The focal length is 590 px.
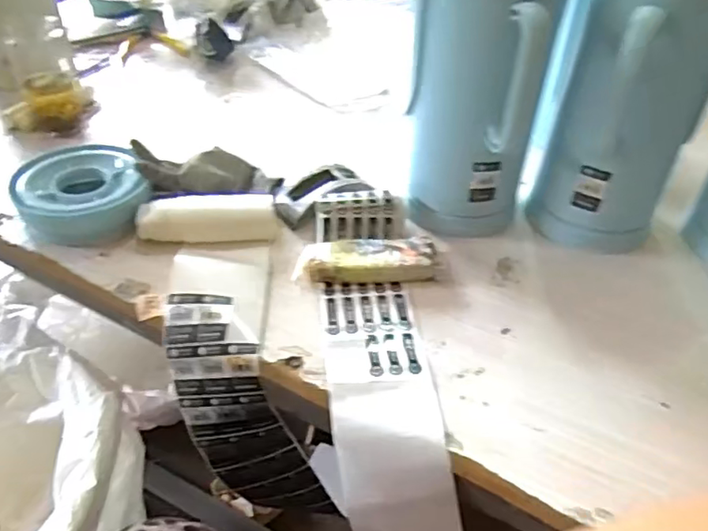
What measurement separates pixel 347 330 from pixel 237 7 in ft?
2.59

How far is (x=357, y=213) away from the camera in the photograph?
2.289 ft

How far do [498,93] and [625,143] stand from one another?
151 mm

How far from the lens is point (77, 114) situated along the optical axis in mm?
870

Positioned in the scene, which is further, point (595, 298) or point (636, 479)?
point (595, 298)

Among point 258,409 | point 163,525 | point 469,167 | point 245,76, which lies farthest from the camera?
point 245,76

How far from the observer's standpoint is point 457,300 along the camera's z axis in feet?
2.12

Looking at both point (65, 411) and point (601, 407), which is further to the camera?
point (65, 411)

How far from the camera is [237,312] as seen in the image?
612 mm

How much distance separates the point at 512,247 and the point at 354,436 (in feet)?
1.07

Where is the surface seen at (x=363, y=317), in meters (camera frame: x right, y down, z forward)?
(0.011, 0.055, 0.627)

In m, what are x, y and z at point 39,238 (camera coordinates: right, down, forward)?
(-0.364, -0.032, 0.695)

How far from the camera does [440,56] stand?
2.028 feet

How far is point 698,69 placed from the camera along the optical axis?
0.58 metres

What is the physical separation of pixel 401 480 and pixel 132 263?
1.267 ft

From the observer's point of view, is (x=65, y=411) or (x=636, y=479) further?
(x=65, y=411)

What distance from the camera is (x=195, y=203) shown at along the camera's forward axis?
0.69 meters

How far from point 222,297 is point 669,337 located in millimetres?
475

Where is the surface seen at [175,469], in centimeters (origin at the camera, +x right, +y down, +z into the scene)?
(-30.6, 35.0, 102.3)

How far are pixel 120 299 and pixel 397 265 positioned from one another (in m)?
0.30

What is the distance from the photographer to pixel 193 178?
29.05 inches

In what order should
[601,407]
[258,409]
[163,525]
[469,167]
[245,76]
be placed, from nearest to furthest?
[163,525]
[601,407]
[258,409]
[469,167]
[245,76]

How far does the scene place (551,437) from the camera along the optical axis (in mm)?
523
